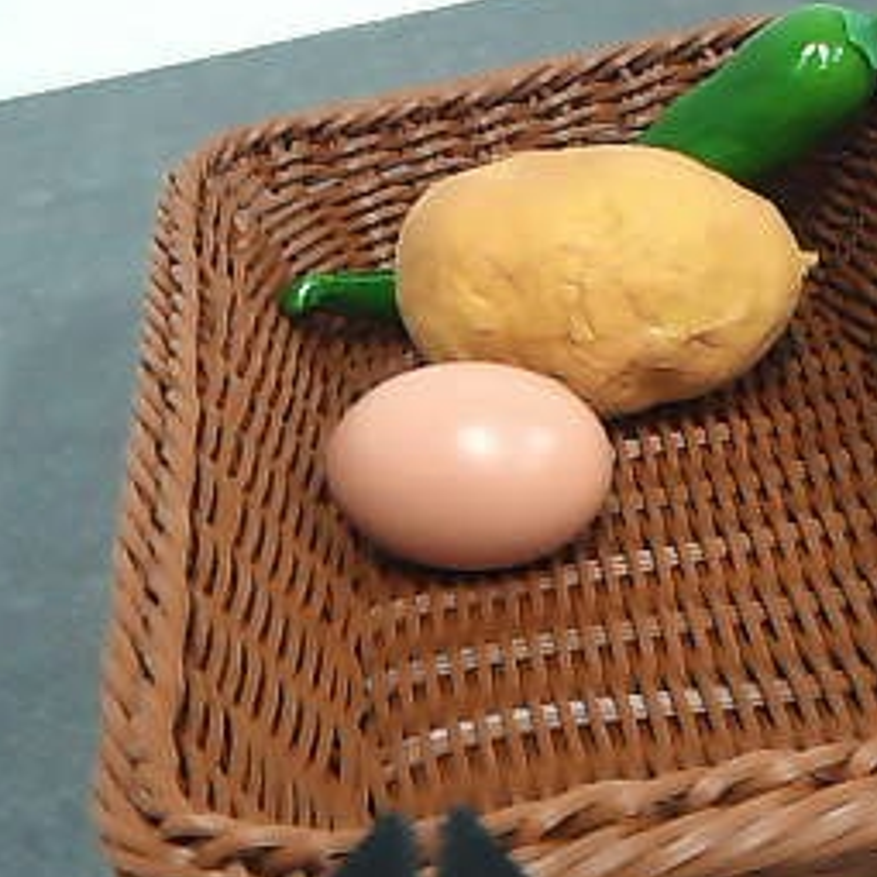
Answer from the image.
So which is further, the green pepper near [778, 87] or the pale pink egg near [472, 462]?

Given the green pepper near [778, 87] and the pale pink egg near [472, 462], the farther one from the lens is the green pepper.

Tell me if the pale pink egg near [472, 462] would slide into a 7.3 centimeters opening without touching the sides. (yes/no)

Yes

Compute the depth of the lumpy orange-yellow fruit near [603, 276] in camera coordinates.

Along the camera's viewing axis, the lumpy orange-yellow fruit near [603, 276] is 33.9 centimeters out.

